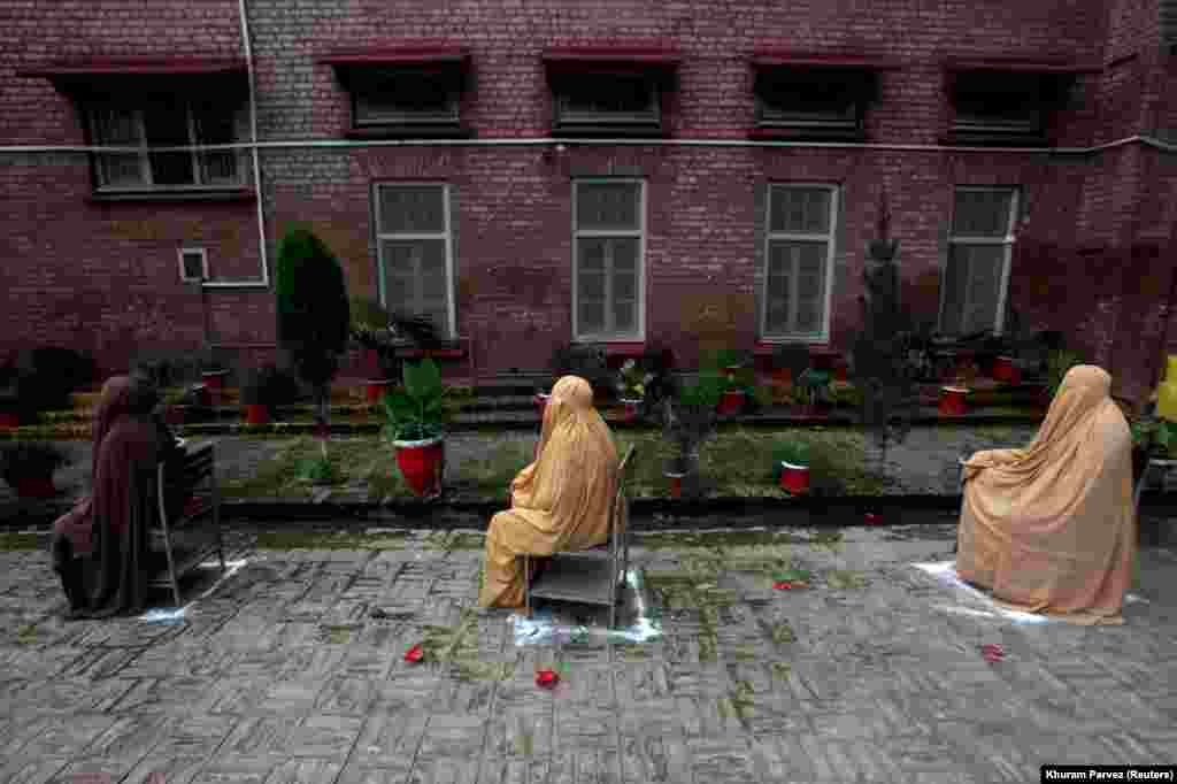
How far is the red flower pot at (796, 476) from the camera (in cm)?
618.0
